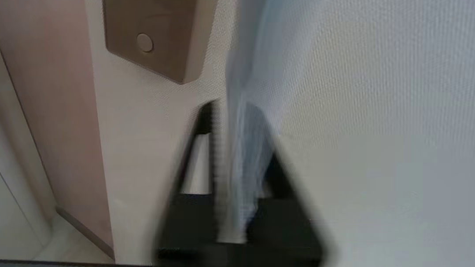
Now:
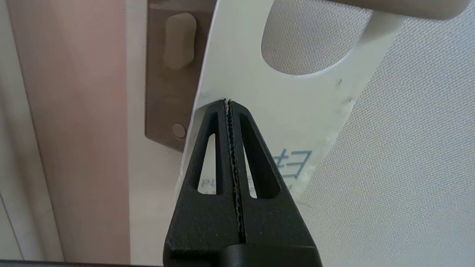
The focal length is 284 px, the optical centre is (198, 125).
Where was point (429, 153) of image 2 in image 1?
[437, 78]
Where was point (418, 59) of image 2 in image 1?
out of view
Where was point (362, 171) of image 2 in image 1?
[355, 97]
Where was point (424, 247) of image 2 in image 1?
[405, 180]
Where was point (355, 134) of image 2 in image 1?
[354, 52]
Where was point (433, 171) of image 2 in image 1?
[436, 99]
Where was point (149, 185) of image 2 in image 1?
[119, 110]
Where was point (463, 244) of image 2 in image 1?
[447, 178]
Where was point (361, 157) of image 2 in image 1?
[356, 81]
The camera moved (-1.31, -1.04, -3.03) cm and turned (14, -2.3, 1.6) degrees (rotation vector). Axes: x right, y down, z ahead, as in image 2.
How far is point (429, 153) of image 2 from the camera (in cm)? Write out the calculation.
Same point in image 1: (437, 78)
Lens distortion: small
With the camera's turn undone = (437, 78) rotated by (-14, 2.3, -1.6) degrees = (453, 140)
Shift in x = 453 - 429 = 24 px
Pixels from centre = 453 - 198 = 255 px
Depth = (focal length × move right - pixels from centre × move ahead) / shift = (284 × (-1.31) - 255 × (-3.03)) / 24 = (-372.04 - (-772.65)) / 24 = 400.61 / 24 = 16.7 cm
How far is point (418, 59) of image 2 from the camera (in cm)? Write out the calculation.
Same point in image 1: out of view, so can't triangulate
Estimated depth ≈ 15.3 cm
